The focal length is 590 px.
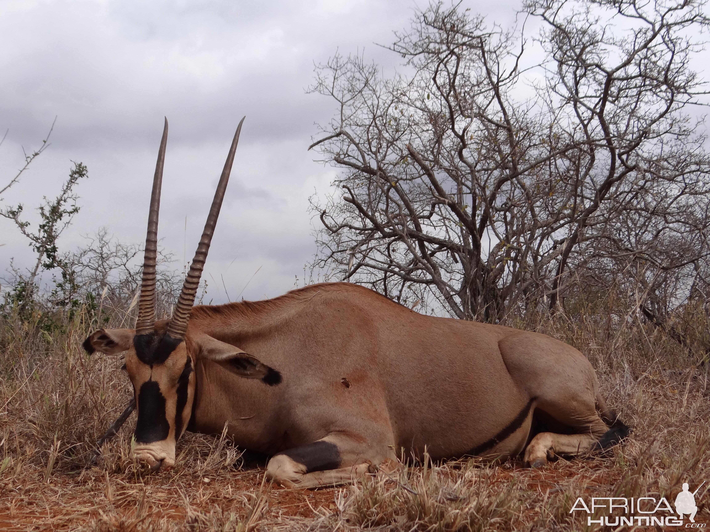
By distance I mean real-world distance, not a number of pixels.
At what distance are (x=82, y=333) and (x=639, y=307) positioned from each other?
7.13 metres

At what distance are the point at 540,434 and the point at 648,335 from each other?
5.38m

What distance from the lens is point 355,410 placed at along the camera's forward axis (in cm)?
454

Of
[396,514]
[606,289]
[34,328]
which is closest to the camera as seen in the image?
[396,514]

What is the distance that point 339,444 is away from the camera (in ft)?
14.0

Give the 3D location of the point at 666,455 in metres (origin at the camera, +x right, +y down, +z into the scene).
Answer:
(2.20, 1.34, 4.15)

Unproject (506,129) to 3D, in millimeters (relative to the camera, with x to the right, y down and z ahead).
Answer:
(2988, -2693, 11648)

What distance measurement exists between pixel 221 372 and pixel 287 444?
0.80m

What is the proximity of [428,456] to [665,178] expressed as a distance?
9576mm

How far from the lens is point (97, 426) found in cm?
491

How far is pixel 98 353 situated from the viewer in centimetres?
630

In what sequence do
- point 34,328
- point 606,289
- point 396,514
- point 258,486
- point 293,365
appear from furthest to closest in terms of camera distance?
point 606,289 → point 34,328 → point 293,365 → point 258,486 → point 396,514

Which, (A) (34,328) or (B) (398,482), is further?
(A) (34,328)

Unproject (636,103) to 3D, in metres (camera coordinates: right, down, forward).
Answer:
(5.43, -3.14, 11.38)

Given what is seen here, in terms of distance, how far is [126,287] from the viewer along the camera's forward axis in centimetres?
998

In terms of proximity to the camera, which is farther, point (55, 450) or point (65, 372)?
point (65, 372)

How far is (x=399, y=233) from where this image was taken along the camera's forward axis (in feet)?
38.7

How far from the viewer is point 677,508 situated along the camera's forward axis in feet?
10.3

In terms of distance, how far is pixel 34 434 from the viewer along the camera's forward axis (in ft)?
15.8

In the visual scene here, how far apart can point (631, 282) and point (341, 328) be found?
25.5 ft

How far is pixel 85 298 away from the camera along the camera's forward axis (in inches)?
341

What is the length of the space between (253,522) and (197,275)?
2.37 meters

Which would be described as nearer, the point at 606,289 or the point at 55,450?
the point at 55,450
